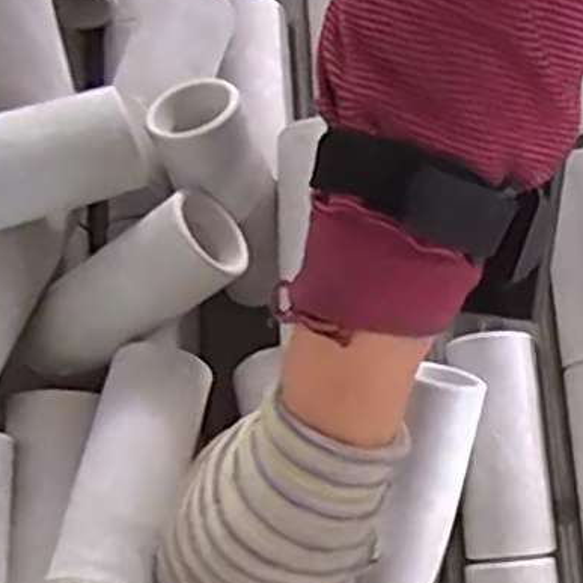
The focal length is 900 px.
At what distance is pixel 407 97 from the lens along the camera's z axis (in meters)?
0.267

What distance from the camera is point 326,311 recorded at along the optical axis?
0.953ft

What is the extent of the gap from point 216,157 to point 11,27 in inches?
4.46

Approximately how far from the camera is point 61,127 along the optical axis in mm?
354

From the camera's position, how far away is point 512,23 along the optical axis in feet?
0.852

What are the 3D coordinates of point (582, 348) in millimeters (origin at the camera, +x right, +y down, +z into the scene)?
(132, 26, 394)

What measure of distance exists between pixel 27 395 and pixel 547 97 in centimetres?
23.8

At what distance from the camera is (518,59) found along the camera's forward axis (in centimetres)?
26.6

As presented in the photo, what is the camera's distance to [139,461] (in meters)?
0.349

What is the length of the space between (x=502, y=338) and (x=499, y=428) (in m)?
0.041

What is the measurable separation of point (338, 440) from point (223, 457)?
0.186ft

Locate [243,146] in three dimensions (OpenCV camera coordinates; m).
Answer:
(-0.018, -0.059, 0.381)

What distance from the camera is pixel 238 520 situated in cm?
31.0

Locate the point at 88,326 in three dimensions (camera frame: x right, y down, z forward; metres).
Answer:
(-0.082, 0.015, 0.387)

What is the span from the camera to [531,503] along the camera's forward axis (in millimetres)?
379

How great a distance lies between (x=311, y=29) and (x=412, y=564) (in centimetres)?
27.1

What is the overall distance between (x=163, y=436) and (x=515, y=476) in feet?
0.495

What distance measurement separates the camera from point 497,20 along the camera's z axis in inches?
10.16
